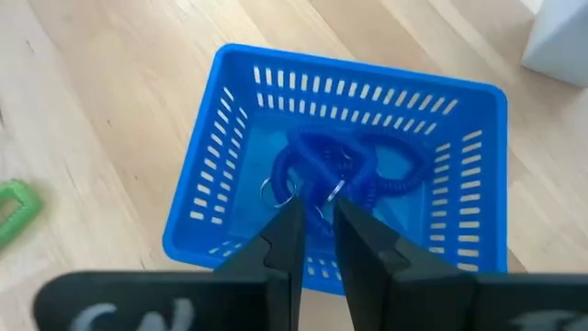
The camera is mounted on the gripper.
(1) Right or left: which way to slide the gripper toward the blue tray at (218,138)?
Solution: left
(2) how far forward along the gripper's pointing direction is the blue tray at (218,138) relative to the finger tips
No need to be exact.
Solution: 6 cm
